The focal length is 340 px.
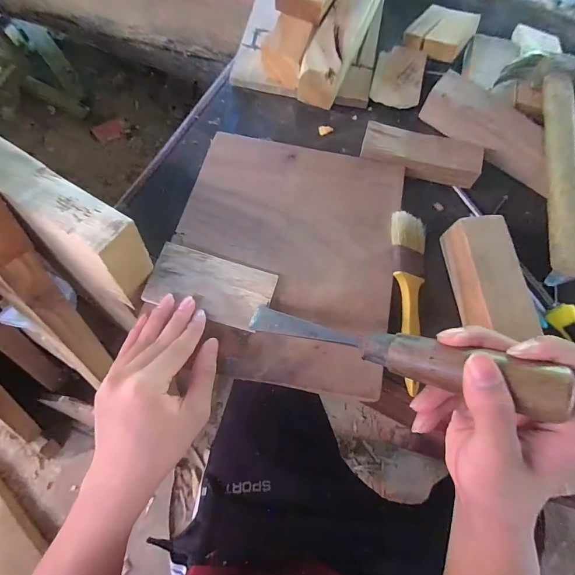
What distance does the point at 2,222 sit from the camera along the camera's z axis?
276mm

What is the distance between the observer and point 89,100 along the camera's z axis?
4.065 ft

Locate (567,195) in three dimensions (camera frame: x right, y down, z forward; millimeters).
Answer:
(260, -86, 319)

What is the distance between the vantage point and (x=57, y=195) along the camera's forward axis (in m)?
0.263

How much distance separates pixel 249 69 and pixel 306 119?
9.6cm

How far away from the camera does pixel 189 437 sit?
271 millimetres

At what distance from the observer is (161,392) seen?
252 millimetres

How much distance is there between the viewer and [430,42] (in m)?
0.432

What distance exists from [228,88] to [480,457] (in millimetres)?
462

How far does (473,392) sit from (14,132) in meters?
1.506

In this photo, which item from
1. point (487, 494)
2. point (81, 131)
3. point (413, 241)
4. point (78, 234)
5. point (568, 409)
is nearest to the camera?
point (568, 409)

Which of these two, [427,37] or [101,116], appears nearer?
[427,37]

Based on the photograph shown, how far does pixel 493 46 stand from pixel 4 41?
160.3 centimetres

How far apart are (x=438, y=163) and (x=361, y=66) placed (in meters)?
0.174

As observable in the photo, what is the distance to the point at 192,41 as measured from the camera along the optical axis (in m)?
0.853

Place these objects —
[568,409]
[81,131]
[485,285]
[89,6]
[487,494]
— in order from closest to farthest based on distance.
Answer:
[568,409] → [487,494] → [485,285] → [89,6] → [81,131]

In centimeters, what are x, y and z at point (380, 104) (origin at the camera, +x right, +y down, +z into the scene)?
(11.5, -22.7, 42.6)

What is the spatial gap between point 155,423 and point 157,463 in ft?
0.106

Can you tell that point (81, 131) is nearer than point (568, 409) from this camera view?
No

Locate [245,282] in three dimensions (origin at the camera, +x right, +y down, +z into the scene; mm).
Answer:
(-40, -5, 328)

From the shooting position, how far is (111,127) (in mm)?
1252

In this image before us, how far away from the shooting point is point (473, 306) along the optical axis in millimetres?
329

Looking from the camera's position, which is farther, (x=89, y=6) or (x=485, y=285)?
(x=89, y=6)
